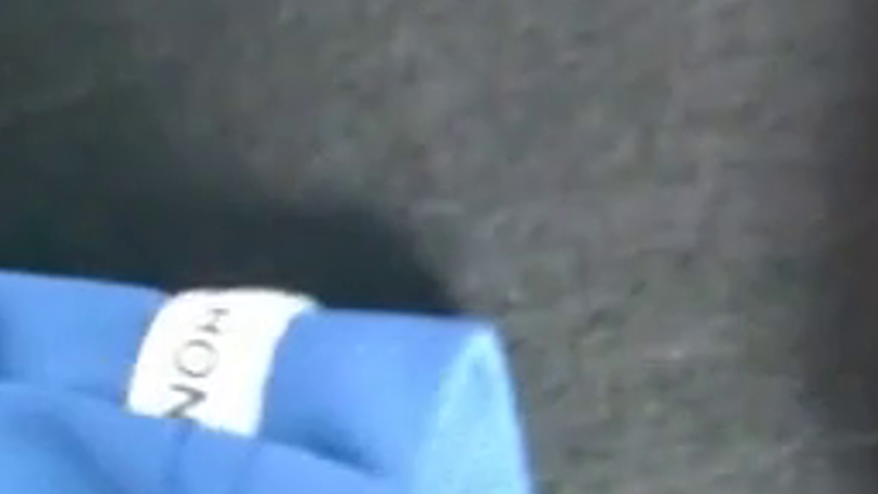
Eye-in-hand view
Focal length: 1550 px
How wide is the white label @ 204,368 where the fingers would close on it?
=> 1.2 centimeters
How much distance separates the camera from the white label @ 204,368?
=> 13.9 centimeters
